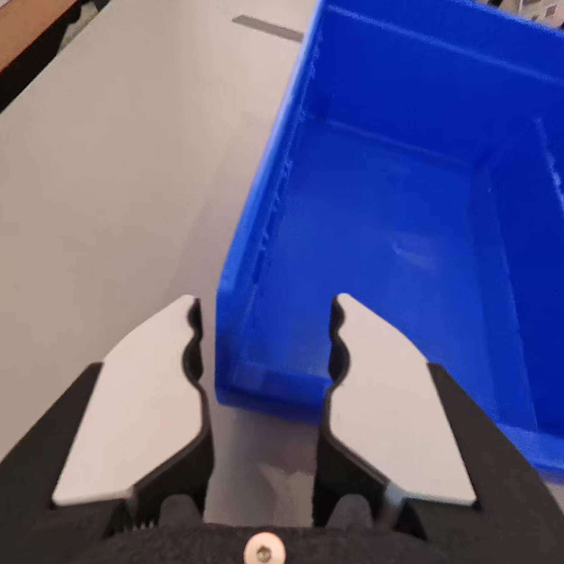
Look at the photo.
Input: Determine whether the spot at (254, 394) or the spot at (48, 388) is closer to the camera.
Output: It looks like the spot at (254, 394) is nearer.
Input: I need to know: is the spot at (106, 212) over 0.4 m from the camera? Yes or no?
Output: no
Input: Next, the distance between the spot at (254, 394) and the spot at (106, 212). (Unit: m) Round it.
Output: Best guess: 0.17 m.
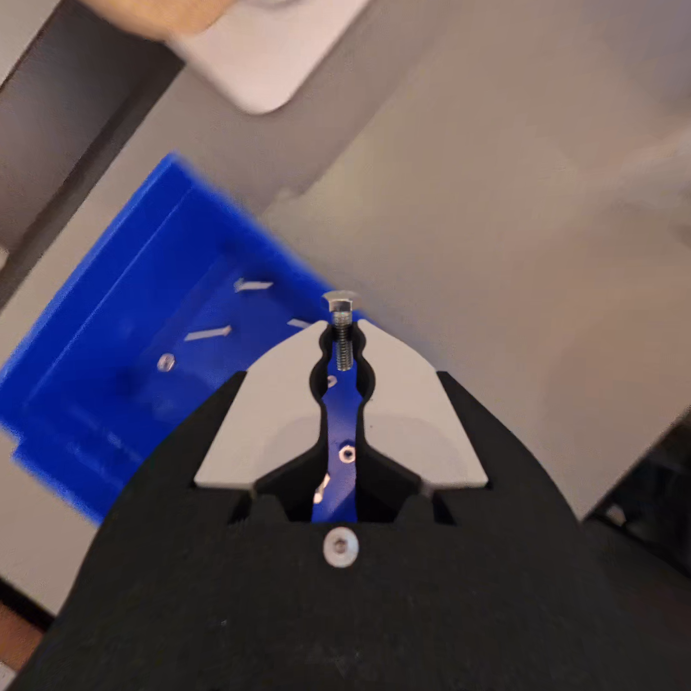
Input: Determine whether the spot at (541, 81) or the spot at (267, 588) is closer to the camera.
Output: It looks like the spot at (267, 588) is nearer.
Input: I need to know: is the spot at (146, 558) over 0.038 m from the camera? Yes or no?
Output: yes
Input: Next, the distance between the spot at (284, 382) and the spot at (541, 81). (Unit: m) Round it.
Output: Best guess: 0.36 m.
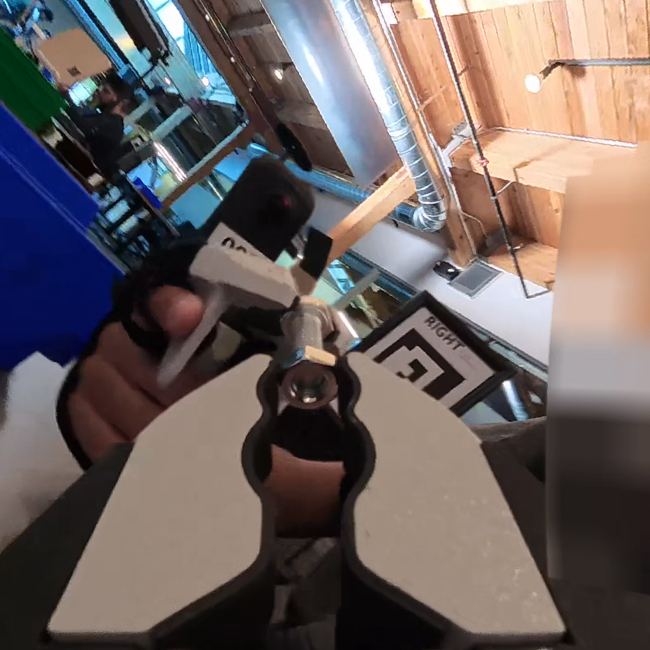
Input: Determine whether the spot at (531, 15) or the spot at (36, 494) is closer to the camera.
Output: It looks like the spot at (36, 494) is nearer.
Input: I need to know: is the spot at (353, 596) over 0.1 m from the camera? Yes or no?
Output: no
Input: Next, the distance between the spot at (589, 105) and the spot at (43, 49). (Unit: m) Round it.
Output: Best guess: 3.28 m.
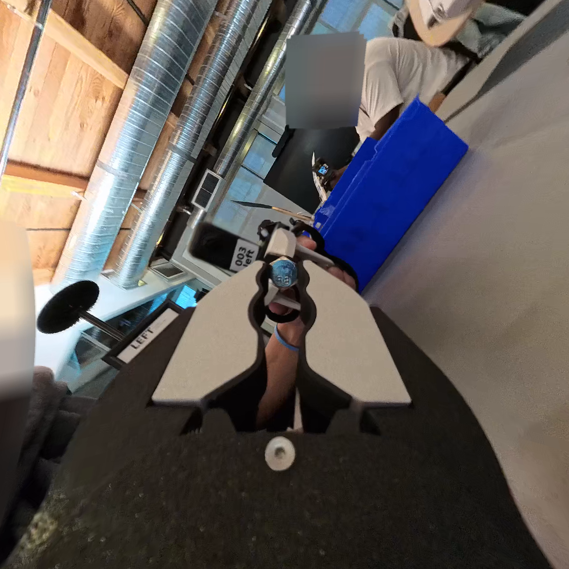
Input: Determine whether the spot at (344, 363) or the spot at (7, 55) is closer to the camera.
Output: It looks like the spot at (344, 363) is nearer.
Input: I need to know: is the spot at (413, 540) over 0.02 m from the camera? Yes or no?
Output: yes
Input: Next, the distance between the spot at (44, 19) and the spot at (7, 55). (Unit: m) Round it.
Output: Best guess: 0.59 m.
